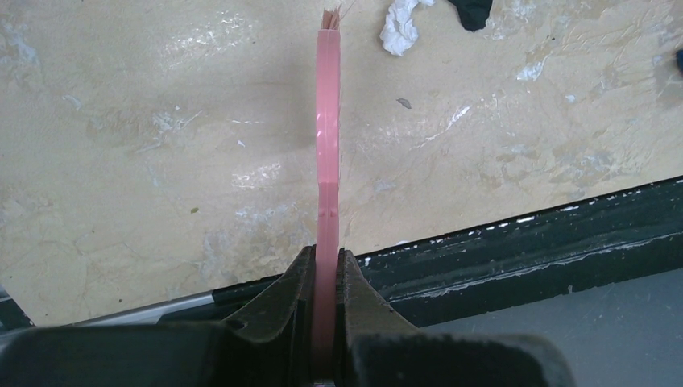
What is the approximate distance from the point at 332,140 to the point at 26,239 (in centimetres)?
36.0

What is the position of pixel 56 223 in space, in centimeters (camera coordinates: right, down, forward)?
(-27.7, 2.6, 32.6)

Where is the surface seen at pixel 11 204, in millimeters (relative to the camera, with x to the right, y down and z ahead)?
(-309, 7, 316)

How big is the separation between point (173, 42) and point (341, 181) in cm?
17.8

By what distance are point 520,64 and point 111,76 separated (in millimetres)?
339

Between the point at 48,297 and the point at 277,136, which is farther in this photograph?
the point at 48,297

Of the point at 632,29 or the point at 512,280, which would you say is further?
the point at 512,280

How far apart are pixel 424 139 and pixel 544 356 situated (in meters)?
0.29

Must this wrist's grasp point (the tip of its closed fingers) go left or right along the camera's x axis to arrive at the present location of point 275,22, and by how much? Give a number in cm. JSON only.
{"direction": "left", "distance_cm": 4.8}

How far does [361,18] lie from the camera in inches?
10.64

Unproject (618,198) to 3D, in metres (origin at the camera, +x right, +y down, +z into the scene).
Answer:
(0.277, 0.002, 0.350)

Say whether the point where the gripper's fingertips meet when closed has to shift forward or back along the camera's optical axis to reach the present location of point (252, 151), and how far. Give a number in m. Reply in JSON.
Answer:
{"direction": "forward", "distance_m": 0.161}

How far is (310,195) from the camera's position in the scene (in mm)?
331

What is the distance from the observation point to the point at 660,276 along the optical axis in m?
0.39

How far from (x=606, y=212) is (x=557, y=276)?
0.09 metres

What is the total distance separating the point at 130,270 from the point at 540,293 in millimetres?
444

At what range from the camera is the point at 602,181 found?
344 millimetres

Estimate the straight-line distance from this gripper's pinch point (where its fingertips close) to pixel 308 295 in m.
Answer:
0.05

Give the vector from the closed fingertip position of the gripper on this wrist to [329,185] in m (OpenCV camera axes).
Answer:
(0.000, -0.029, 0.003)

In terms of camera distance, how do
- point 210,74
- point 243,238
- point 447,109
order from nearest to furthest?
point 210,74
point 447,109
point 243,238

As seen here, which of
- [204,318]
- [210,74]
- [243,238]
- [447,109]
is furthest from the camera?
[204,318]

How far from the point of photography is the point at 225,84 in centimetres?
28.4

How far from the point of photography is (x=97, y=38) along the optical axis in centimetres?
26.5

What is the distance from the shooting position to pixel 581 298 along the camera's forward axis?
1.299 ft

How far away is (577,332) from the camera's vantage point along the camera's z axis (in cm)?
41.8

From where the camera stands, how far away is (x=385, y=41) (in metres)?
0.27

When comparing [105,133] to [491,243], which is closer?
[105,133]
